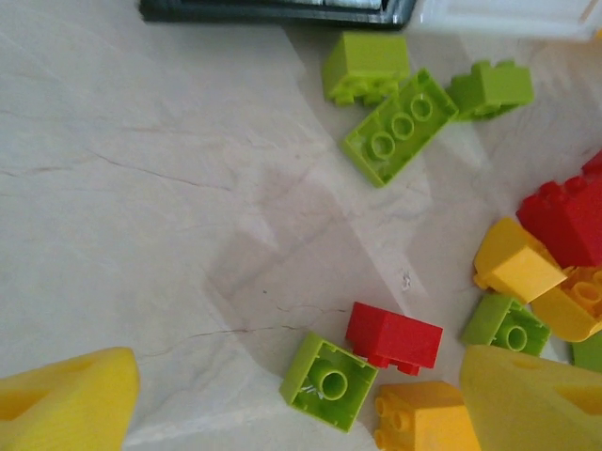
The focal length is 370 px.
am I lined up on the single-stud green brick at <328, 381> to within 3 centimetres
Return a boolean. false
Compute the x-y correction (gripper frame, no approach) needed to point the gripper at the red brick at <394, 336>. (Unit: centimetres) To center the red brick at <394, 336> on the tool axis, the gripper moves 4.3 centimetres right and 4.3 centimetres down.
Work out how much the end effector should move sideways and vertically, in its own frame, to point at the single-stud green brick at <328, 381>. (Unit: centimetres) The gripper should go 1.4 centimetres right and 6.5 centimetres down.
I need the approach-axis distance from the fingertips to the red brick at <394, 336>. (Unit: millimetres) Approx. 57 millimetres.
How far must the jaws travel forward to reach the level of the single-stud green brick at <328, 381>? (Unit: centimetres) 5.2 centimetres or so.
